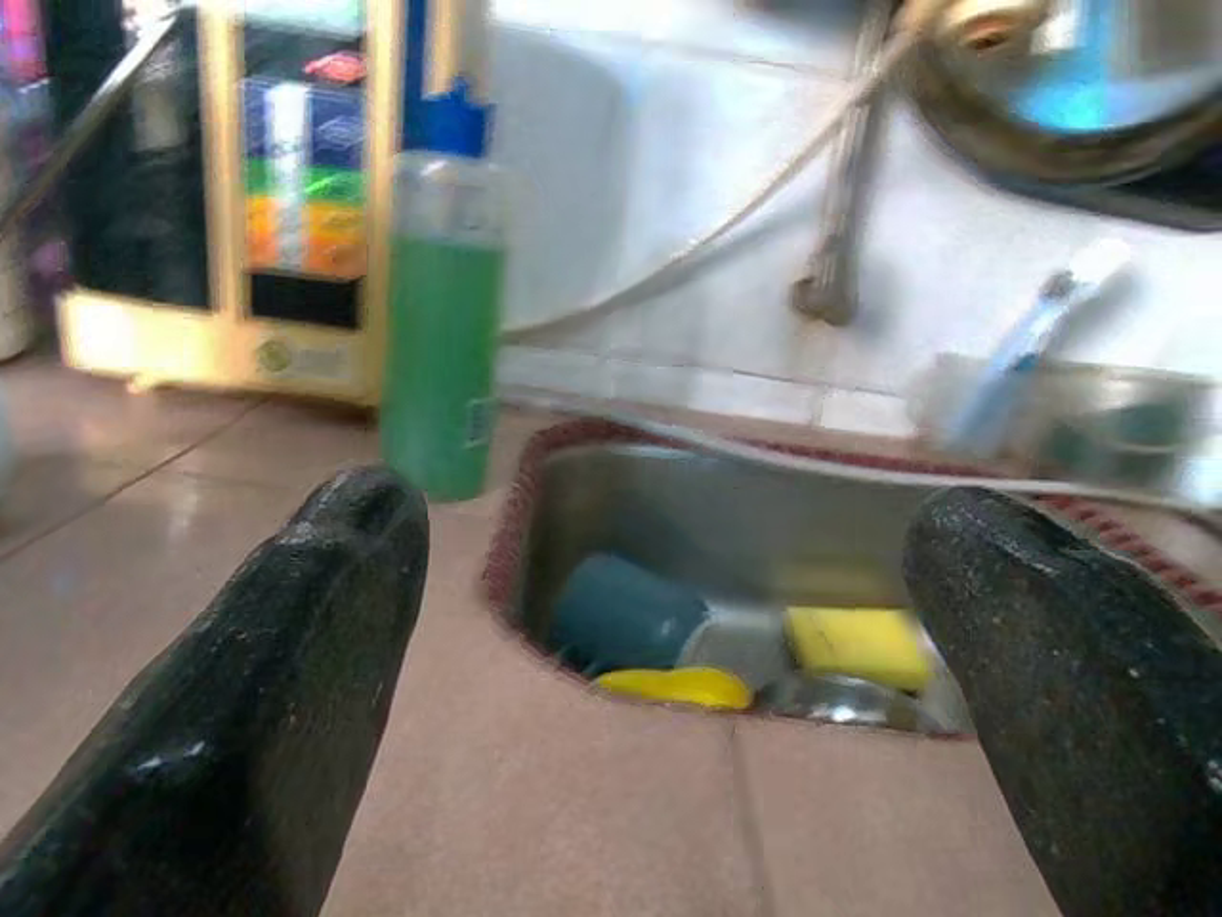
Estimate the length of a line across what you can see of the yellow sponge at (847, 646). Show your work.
True size ≈ 10.3 cm
Edges: (791, 643), (926, 652)
Size in pixels = √((926 − 791)² + (652 − 643)²) = 135 px
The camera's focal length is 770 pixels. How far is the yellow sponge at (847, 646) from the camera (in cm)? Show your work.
Depth = focal length × true size ÷ size in pixels = 770 × 10.3 ÷ 135 = 58.7 cm
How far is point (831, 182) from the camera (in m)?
0.602
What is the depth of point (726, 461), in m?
0.589
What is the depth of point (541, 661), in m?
0.291
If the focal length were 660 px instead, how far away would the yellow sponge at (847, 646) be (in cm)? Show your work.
Depth = focal length × true size ÷ size in pixels = 660 × 10.3 ÷ 135 = 50.4 cm
